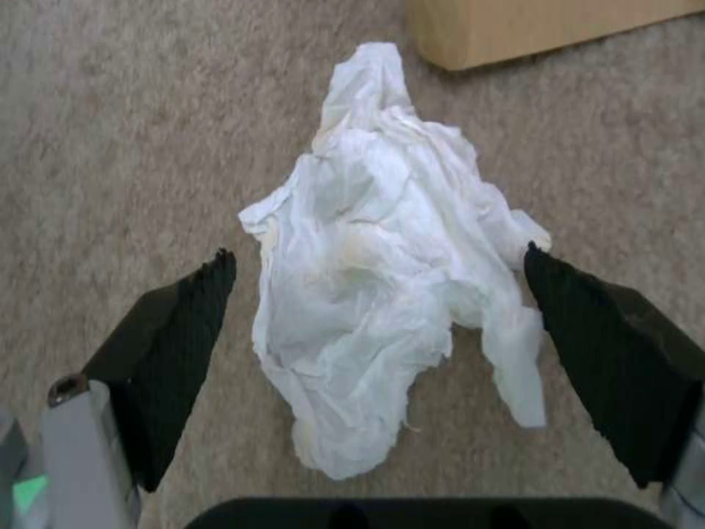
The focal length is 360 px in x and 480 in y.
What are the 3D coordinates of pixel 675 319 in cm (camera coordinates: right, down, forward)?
(10.4, 1.3, 11.5)

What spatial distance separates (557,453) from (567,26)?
111 millimetres

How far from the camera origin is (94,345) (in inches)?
6.74

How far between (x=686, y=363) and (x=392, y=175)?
80mm

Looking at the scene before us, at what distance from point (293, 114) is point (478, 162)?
78mm

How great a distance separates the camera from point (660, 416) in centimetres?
7.3

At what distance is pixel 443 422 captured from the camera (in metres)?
0.13

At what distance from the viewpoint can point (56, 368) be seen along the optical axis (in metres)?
0.18

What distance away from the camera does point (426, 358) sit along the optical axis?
117 mm

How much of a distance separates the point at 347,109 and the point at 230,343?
3.45 inches

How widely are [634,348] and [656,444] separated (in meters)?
0.01

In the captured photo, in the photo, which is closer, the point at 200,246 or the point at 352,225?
the point at 352,225

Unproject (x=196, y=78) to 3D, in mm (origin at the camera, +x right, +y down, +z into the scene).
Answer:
(-74, -67, 170)

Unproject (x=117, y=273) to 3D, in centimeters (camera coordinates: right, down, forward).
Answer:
(-11.4, 0.3, 17.2)

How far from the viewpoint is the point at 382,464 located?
0.13m

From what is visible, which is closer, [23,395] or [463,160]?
[463,160]

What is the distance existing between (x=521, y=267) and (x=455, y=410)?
0.04 m

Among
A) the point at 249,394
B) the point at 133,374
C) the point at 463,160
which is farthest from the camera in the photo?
the point at 249,394

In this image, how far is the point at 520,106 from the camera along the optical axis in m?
0.13

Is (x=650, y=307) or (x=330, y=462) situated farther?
(x=330, y=462)

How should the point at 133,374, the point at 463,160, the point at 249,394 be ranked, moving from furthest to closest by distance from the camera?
the point at 249,394 > the point at 463,160 > the point at 133,374

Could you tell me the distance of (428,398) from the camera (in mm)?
132

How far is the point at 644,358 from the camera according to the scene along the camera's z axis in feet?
0.25
